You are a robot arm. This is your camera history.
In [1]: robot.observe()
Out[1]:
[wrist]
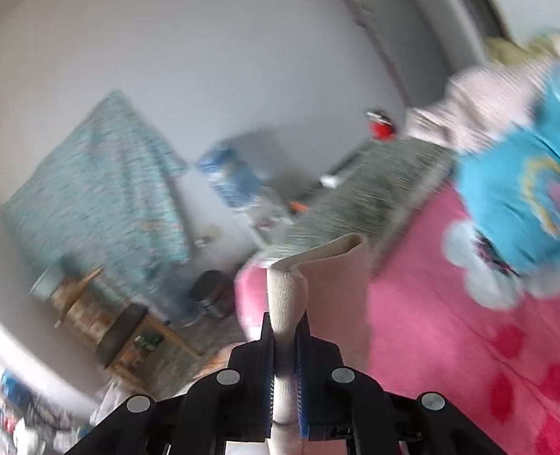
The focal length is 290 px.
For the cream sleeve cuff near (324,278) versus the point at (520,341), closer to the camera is the cream sleeve cuff near (324,278).
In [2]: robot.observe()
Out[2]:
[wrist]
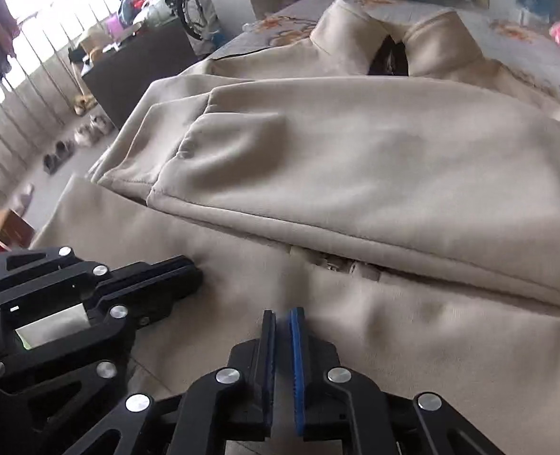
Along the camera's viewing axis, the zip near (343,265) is 0.13 metres out.
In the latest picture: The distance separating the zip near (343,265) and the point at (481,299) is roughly 0.07 metres.
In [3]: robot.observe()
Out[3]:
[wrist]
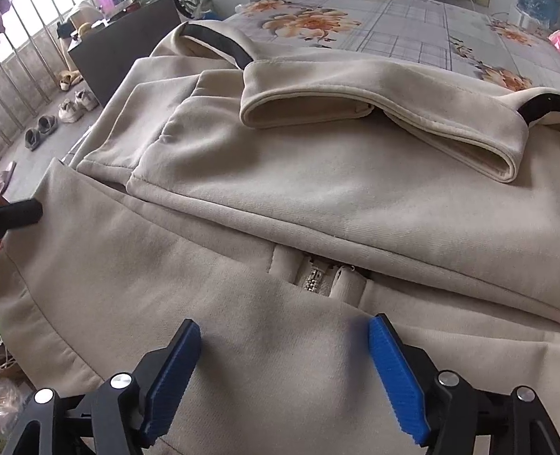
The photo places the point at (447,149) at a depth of 0.15 metres.
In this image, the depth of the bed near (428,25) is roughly 0.30 metres.
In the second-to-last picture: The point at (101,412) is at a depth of 0.07 metres.
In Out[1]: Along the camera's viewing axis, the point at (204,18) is 1.49 metres out.
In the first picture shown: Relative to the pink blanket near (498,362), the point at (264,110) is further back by 1.55 metres.
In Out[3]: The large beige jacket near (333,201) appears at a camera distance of 0.14 metres.
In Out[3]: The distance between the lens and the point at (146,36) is 1.08 metres.
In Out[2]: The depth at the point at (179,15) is 1.52 metres.
